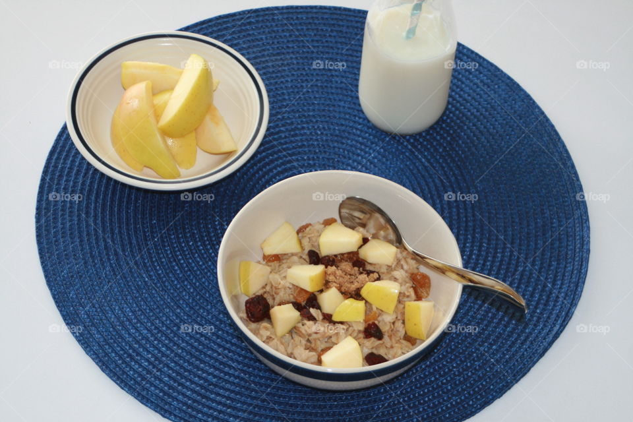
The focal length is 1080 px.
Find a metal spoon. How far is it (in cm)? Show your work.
Pixel: (393, 236)
Edges: (339, 204), (527, 308)
Size in the image = √((527 − 339)² + (308 − 204)²) = 215 px
True size ≈ 14.2 cm
Distance from the camera = focal length × true size ÷ size in the image = 1080 × 14.2 ÷ 215 = 71.3 cm
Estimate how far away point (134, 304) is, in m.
0.711
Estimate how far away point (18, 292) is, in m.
0.724
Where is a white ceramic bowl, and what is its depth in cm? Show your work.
Pixel: (318, 208)
Edges: (223, 237), (461, 287)
Size in the image = √((461 − 223)² + (287 − 237)²) = 243 px
True size ≈ 15.7 cm
Distance from the camera = focal length × true size ÷ size in the image = 1080 × 15.7 ÷ 243 = 69.8 cm
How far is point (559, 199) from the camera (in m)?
0.757
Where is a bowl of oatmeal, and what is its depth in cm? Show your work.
Pixel: (336, 281)
Edges: (219, 249), (453, 312)
Size in the image = √((453 − 219)² + (312 − 249)²) = 242 px
True size ≈ 15.5 cm
Distance from the camera = focal length × true size ÷ size in the image = 1080 × 15.5 ÷ 242 = 69.2 cm
